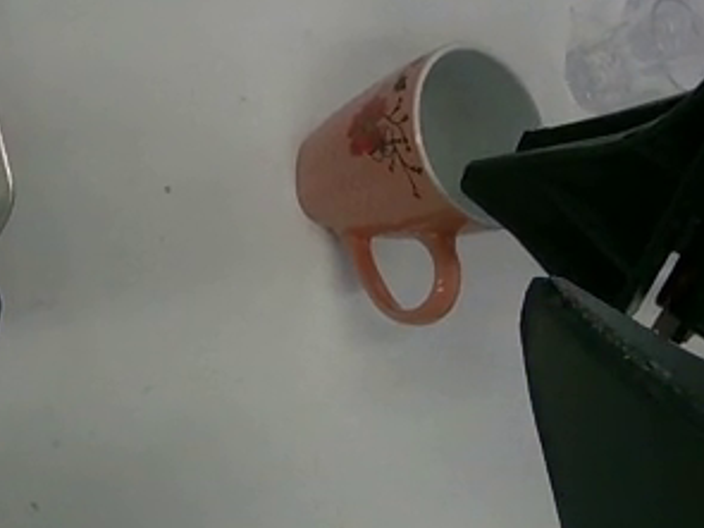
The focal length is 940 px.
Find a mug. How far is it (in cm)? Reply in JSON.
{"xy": [397, 163], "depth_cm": 38.4}
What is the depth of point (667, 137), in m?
0.280
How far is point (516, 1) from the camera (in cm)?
59.8
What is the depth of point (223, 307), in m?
0.423
